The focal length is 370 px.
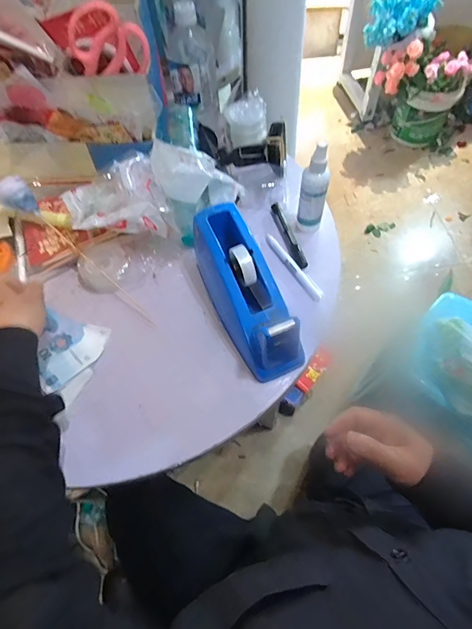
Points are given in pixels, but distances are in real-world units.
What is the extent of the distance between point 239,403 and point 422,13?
60.87 inches

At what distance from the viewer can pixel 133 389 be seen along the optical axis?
18.09 inches

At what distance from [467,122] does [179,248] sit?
1851 mm

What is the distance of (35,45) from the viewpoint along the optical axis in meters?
0.498

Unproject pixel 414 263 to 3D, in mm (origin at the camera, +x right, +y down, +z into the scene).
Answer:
(696, -196, 1418)

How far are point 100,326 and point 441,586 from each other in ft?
1.476

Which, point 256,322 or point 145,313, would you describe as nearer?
point 256,322

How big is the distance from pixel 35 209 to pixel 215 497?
873mm

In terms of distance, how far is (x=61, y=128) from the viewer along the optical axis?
0.514m

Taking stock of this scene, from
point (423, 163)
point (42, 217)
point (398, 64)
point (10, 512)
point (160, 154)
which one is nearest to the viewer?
point (10, 512)

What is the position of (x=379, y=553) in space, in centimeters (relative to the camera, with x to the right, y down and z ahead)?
(11.1, 18.5, 26.9)

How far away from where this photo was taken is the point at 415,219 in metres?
1.494

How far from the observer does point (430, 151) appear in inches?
66.57

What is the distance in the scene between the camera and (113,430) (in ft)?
1.419

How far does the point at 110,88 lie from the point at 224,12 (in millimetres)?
397

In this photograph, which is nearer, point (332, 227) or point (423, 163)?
point (332, 227)

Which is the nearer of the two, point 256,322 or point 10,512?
point 10,512

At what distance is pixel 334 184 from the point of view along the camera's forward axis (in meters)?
1.584

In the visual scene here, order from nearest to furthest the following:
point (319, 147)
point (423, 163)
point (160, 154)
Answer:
point (160, 154) → point (319, 147) → point (423, 163)

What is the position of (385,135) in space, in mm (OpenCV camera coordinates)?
(698, -829, 1728)

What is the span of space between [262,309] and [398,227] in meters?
1.279

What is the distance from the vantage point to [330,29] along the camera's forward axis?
1991 mm

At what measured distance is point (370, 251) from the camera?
1.425 meters
